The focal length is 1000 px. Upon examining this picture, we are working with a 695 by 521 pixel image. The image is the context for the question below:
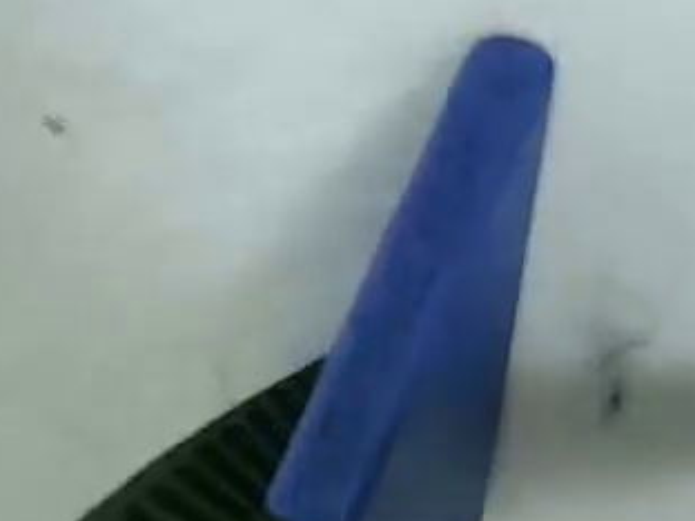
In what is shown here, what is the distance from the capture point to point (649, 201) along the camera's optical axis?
0.112 m

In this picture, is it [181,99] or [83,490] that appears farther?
[83,490]

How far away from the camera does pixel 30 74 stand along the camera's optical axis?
11.5 cm

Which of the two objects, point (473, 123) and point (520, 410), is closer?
point (473, 123)

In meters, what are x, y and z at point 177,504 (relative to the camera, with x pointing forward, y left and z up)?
(0.103, 0.017, -0.024)

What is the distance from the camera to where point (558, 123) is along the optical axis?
0.361 ft

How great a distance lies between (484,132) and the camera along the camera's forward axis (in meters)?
0.105

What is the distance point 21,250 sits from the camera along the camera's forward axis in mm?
127

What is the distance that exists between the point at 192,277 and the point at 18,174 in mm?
23

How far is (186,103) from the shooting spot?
0.374 feet

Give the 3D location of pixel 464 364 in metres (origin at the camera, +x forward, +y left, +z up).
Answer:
(0.111, -0.013, -0.012)

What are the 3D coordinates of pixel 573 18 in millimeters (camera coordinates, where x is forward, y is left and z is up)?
(103, -24, 25)

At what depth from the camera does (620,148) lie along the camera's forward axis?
109mm

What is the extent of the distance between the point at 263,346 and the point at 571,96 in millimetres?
50

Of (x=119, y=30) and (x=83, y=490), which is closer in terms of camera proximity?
(x=119, y=30)

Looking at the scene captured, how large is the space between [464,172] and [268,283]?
0.032 m

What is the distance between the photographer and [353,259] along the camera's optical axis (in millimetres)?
121

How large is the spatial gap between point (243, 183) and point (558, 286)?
3.9 centimetres

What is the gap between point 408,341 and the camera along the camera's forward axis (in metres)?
0.102

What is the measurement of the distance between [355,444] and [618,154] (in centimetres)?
4.3
